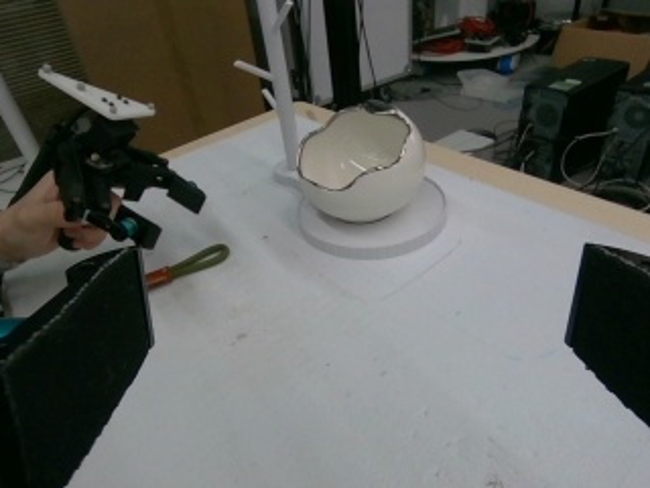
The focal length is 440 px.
Question: What is the true 3D distance from the spot at pixel (311, 340) to the spot at pixel (561, 423) (m)?
Answer: Straight line: 0.187 m.

Question: Is the spot at pixel (642, 23) further back in the scene than the spot at pixel (311, 340)?
Answer: yes

Question: From the camera's point of view, is the spot at pixel (561, 423) or the spot at pixel (110, 230) farther away?
Answer: The spot at pixel (110, 230) sits farther back.

Question: How far apart are the spot at pixel (230, 320) and the spot at pixel (13, 37) in real space, point to point (m)?
Answer: 2.229 m

Question: How far from the camera would you say the spot at pixel (230, 320) is (m)?
Answer: Its depth is about 0.401 m.

Question: Please tell me the depth of the spot at pixel (220, 43) as seen from the camera. Use m.
Answer: 1.755 m from the camera.

Question: camera to the spot at pixel (13, 37) distance pls
Use m.
Answer: That's 1.910 m.

Question: Between the spot at pixel (642, 23) and the spot at pixel (220, 43), what's the distance (m)?
Answer: The distance is about 2.085 m.

